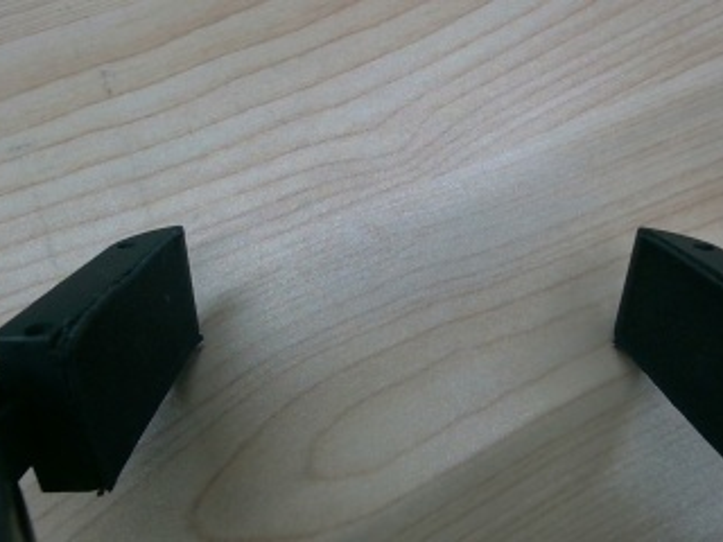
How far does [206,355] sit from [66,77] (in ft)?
0.281

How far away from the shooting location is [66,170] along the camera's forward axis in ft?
0.385

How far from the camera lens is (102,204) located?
11.4 centimetres

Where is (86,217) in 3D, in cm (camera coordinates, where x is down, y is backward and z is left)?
(-1.2, -11.2, 6.2)

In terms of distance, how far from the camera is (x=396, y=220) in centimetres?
11.1

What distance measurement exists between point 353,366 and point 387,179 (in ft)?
0.147

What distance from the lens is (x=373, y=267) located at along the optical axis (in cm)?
10.7

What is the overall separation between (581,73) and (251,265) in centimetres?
9.9

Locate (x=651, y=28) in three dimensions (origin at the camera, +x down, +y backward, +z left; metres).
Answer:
(-0.068, -0.134, -0.082)

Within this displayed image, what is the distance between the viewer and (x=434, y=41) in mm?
132

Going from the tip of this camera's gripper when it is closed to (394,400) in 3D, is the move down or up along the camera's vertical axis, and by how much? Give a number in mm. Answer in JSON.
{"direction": "down", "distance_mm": 30}

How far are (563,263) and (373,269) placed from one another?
0.042 meters

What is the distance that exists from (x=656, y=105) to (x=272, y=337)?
0.369 feet

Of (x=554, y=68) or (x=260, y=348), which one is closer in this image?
(x=260, y=348)

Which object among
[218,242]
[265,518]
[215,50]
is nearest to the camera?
[265,518]

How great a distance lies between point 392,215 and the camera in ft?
0.366

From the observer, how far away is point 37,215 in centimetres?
11.3

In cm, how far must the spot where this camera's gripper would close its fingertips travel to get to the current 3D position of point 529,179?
3.7

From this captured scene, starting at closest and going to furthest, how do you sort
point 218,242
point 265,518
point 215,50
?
point 265,518, point 218,242, point 215,50

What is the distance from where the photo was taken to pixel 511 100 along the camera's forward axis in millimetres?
124

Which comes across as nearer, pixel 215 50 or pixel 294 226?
pixel 294 226

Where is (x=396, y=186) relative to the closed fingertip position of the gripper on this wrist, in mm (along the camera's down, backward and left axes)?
(-15, -7, 0)

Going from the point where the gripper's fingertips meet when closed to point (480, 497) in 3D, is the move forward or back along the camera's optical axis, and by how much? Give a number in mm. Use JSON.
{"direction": "back", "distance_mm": 19}

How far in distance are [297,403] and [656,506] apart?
0.227 feet

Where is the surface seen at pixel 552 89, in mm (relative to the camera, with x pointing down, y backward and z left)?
(-47, -126, -50)

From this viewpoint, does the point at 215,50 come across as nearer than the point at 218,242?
No

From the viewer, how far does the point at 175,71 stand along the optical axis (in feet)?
0.423
